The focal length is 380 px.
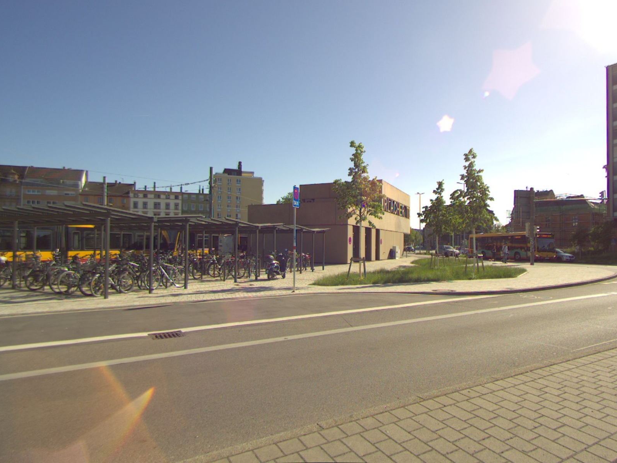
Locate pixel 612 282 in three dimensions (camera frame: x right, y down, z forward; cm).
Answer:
(1132, 182, 1357)

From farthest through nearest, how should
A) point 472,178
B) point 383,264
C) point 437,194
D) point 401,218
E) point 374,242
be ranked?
point 401,218
point 374,242
point 383,264
point 437,194
point 472,178

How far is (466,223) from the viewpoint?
60.0ft

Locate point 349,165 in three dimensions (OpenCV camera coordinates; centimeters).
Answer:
(180, -278, 1656)

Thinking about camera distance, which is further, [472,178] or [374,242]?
[374,242]

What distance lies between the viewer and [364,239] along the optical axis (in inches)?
1319

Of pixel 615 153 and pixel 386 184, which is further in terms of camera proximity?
pixel 615 153

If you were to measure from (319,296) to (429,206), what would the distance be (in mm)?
16103

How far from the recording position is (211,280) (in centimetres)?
1561

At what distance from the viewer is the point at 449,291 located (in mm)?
11247

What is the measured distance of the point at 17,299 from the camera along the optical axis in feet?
34.1

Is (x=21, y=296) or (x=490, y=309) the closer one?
(x=490, y=309)

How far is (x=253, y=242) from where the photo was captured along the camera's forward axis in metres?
32.2

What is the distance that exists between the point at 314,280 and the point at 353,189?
4086 millimetres

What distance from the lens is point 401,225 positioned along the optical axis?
4418cm

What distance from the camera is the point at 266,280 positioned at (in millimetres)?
15869

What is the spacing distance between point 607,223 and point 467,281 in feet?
215

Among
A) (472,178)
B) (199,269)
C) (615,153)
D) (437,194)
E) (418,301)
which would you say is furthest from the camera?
(615,153)

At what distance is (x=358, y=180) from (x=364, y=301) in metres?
8.38

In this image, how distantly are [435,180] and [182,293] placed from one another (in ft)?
61.4

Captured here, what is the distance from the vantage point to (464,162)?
1885cm

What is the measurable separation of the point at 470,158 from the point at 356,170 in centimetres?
631

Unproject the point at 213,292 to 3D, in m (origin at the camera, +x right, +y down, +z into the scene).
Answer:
(-2.80, 1.74, 11.43)
